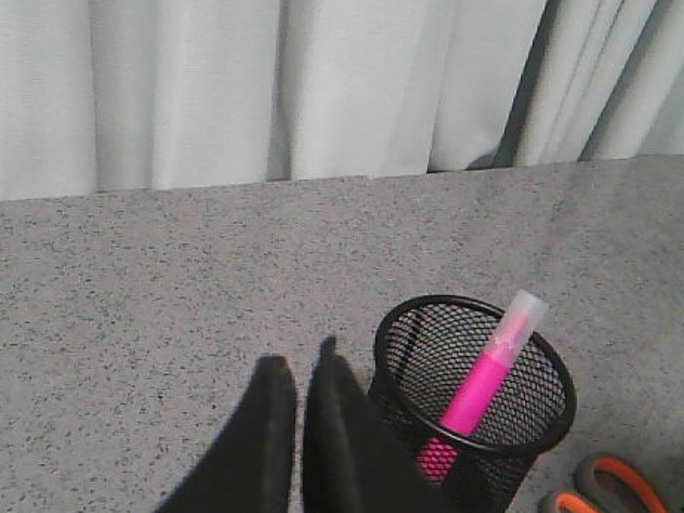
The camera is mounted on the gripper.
* **distance camera to the point at <322, 103>:** 55 centimetres
* **distance camera to the point at <79, 60>:** 45 centimetres
* **distance camera to the point at <241, 34>:** 49 centimetres
* **distance camera to the point at <205, 332>:** 44 centimetres
* **distance camera to the point at <175, 61>:** 48 centimetres
* **distance camera to the point at <138, 199>:** 52 centimetres
* **lens-to-point at <472, 31> distance:** 60 centimetres
